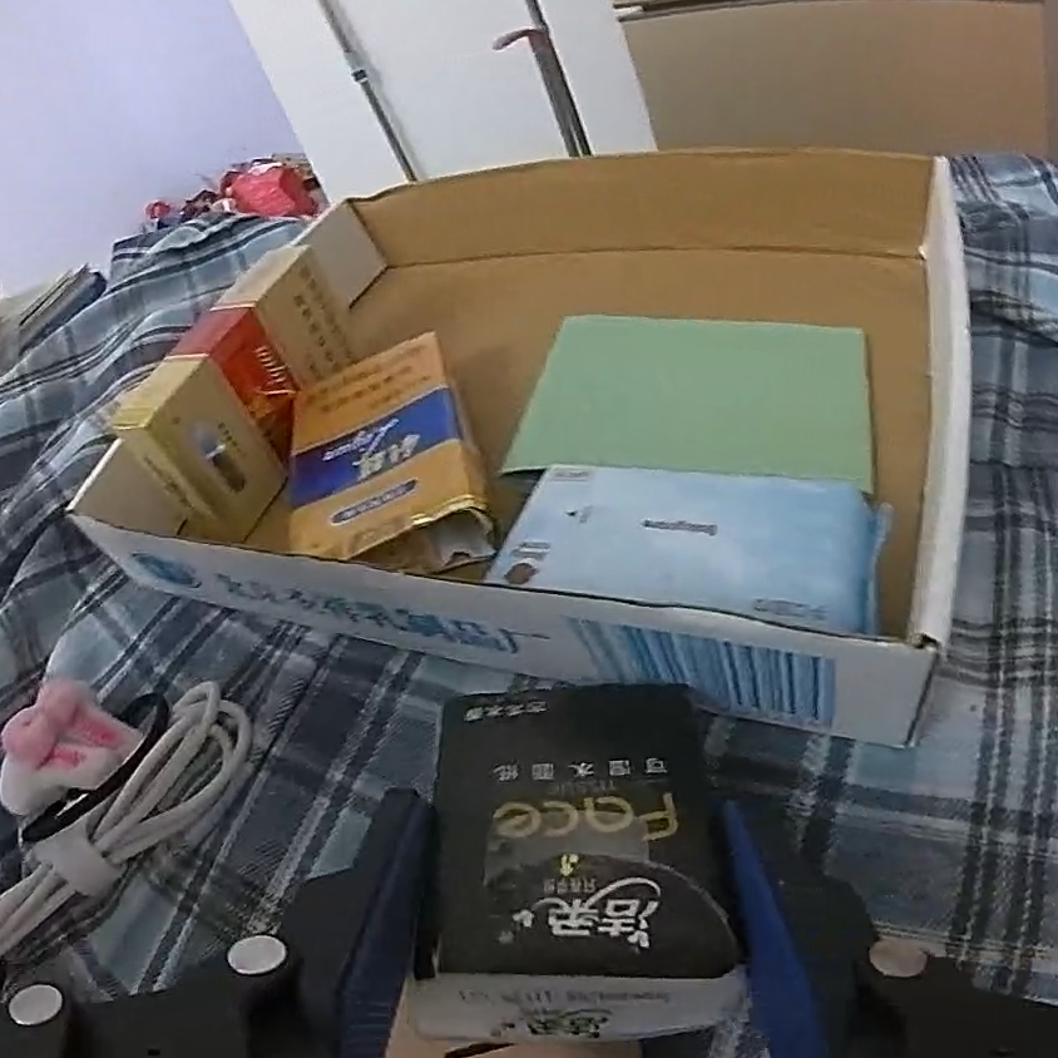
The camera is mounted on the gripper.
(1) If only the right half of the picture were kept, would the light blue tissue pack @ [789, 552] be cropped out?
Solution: No
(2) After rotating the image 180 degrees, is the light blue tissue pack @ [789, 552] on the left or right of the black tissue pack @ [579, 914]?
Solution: Left
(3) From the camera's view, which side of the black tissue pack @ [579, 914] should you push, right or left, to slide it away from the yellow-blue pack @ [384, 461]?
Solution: Left
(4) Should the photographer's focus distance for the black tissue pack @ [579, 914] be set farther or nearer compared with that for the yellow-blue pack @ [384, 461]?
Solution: Nearer
